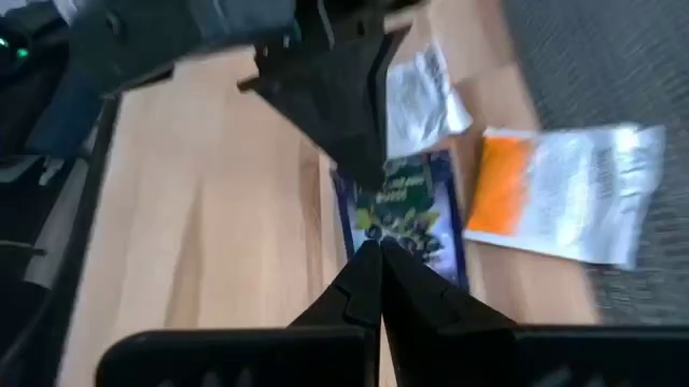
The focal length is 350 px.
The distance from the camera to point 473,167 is 19.6 centimetres.
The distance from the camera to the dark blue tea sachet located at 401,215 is 20.0 centimetres.
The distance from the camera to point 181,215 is 27.5 centimetres.
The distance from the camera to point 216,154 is 28.3 centimetres.
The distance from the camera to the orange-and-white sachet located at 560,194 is 17.0 centimetres.
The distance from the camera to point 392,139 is 22.0 centimetres.
